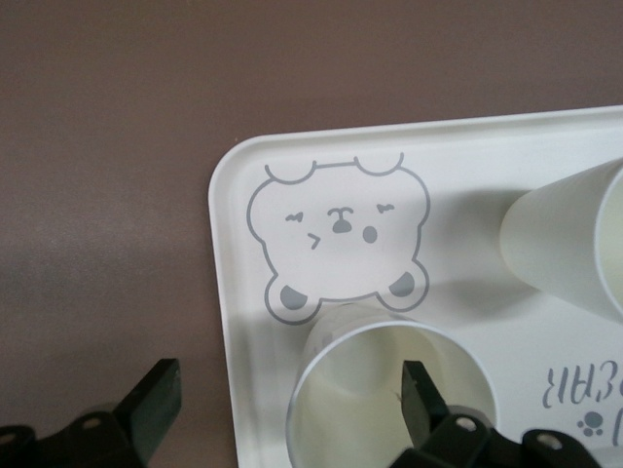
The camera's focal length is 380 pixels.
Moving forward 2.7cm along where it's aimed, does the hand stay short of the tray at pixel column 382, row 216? Yes
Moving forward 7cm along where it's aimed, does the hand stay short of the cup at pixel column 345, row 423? No
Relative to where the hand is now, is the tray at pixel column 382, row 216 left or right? right
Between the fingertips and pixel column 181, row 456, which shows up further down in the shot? Pixel column 181, row 456
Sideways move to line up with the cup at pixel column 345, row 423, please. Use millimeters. 26 right
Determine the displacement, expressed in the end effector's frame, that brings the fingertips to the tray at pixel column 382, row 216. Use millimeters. 49 right, 70 up and 57 forward
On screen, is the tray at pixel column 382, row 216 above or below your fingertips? Above
